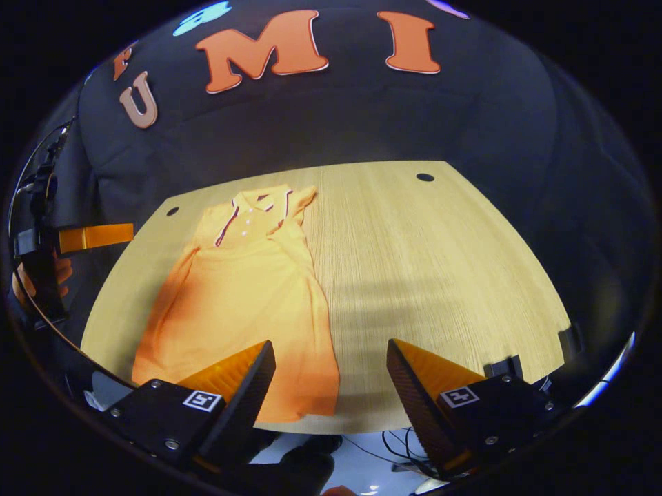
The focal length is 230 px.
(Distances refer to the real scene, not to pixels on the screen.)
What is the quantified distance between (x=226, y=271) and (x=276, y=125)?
0.508 meters

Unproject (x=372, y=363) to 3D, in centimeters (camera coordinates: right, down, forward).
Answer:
(5.0, 15.6, 22.9)

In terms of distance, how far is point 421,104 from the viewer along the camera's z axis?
1.585 ft

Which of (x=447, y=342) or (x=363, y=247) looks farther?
(x=363, y=247)

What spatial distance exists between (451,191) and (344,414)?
581 millimetres

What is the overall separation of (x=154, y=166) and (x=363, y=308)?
0.937m

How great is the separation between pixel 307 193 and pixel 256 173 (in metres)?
0.323

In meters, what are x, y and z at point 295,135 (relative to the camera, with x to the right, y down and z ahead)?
(-0.107, -0.396, 0.598)

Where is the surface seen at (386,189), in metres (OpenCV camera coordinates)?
(0.144, -0.174, 0.544)

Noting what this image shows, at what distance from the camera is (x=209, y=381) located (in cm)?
7.9

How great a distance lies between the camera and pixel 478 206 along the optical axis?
444 mm

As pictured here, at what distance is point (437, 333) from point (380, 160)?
635mm

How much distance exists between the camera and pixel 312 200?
539 millimetres

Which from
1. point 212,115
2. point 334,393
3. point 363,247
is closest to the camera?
point 334,393

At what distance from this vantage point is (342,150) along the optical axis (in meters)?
0.653

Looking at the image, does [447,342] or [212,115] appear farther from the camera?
[212,115]

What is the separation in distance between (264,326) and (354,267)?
6.76 inches

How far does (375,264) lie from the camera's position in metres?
0.351

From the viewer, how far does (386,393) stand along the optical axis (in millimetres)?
196

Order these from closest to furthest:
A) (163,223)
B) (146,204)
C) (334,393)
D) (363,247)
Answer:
1. (334,393)
2. (363,247)
3. (163,223)
4. (146,204)

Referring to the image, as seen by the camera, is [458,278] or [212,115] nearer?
[458,278]

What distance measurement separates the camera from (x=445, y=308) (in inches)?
10.62

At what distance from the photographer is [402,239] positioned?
0.389 meters
